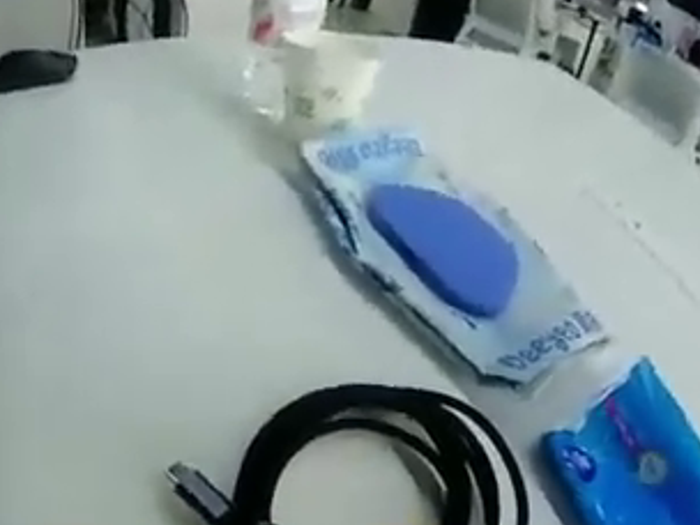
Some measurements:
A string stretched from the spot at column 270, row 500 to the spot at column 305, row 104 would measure 26.9 centimeters.
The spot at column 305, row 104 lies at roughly 33.7 centimeters from the camera.
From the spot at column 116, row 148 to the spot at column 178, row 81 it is 15.5 centimeters.
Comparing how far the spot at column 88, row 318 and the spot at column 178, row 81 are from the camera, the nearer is the spot at column 88, row 318.
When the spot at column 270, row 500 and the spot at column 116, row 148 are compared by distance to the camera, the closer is the spot at column 270, row 500.
